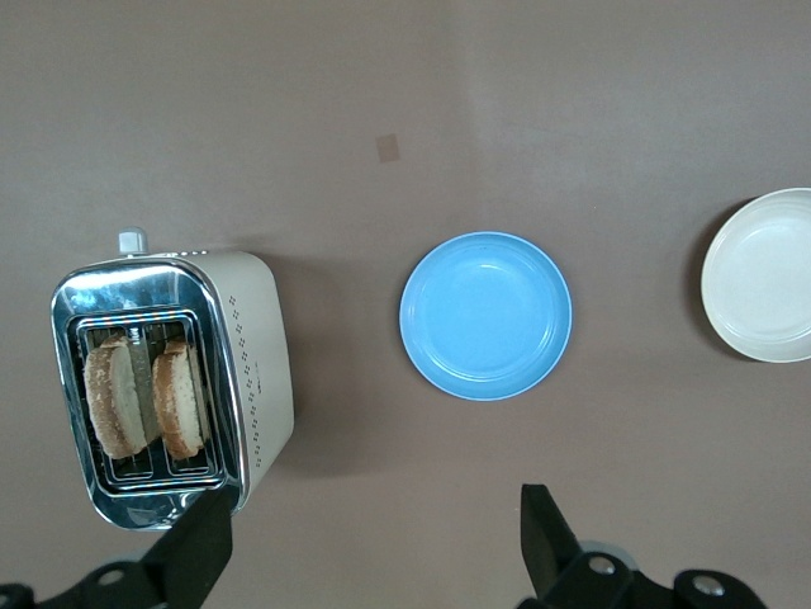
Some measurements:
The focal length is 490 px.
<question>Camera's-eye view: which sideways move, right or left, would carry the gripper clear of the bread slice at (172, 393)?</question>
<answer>right</answer>
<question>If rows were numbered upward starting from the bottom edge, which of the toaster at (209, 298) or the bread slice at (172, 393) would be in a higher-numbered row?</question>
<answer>the toaster</answer>
